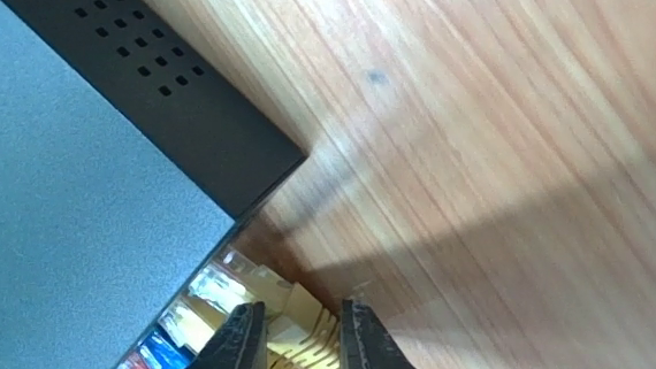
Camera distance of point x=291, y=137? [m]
0.137 m
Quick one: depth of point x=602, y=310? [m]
0.125 m
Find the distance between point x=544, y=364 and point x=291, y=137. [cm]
6.3 cm
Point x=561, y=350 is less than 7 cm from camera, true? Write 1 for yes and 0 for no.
0
